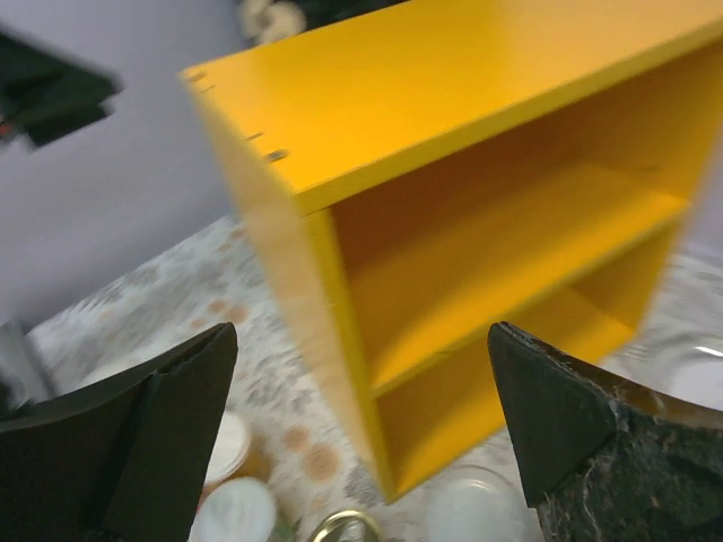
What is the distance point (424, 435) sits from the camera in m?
0.448

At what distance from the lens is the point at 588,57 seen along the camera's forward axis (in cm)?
24.2

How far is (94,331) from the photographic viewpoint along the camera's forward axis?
647 mm

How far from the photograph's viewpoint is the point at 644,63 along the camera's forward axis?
24.3cm

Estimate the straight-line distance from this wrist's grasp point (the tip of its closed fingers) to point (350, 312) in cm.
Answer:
8.6

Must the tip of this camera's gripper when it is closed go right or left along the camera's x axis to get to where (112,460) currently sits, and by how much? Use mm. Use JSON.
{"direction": "left", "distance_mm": 44}

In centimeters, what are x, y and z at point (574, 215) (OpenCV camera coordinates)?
(18.4, -5.4, 38.8)

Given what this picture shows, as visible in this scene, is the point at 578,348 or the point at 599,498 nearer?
the point at 599,498

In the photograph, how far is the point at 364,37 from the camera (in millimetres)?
328

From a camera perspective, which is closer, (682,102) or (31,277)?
(682,102)

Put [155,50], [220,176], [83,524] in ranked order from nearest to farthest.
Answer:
1. [83,524]
2. [155,50]
3. [220,176]

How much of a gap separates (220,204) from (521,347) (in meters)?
0.828

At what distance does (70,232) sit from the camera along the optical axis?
702mm

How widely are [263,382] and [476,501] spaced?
327mm

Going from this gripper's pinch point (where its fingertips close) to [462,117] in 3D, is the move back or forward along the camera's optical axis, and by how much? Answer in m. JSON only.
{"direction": "forward", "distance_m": 0.060}

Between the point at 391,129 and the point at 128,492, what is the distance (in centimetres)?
17.9

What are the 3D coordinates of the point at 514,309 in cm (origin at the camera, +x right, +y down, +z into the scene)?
(11.0, 2.5, 32.5)

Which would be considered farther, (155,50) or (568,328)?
(155,50)

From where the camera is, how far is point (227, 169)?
33.2 cm

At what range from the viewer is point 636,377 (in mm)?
468

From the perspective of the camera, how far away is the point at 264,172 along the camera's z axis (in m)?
0.213

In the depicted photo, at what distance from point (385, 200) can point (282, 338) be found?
24.5cm

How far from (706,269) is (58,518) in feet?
2.279

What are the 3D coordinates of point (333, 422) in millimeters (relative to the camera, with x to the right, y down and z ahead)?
(-35, 160, 483)

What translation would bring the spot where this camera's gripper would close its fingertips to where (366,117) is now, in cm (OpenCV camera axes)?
(0.1, -9.9, 7.5)

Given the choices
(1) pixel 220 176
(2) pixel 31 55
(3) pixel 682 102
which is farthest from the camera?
(1) pixel 220 176

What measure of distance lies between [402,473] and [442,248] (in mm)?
220
